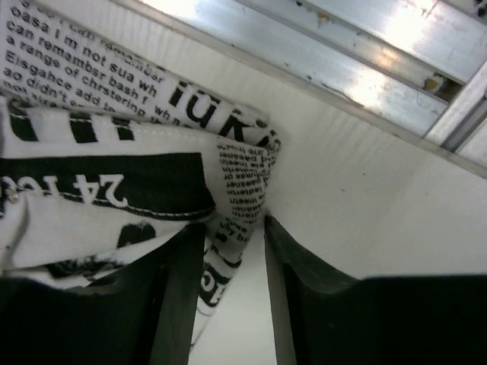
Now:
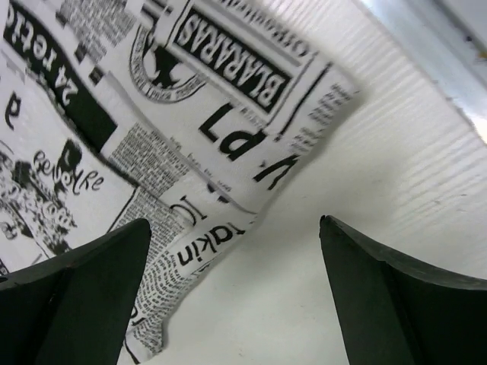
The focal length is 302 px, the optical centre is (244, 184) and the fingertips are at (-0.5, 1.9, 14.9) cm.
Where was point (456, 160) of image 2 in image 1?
[341, 144]
